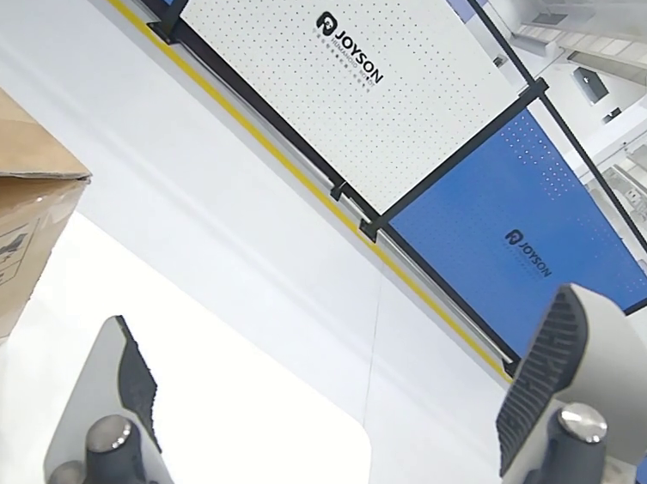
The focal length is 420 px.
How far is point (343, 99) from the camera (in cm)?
187.4
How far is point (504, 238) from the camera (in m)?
2.41
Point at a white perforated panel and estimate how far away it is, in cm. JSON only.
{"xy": [352, 33], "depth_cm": 170.6}
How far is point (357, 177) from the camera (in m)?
2.10
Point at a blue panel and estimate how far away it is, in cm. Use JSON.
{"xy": [532, 230], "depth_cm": 234.9}
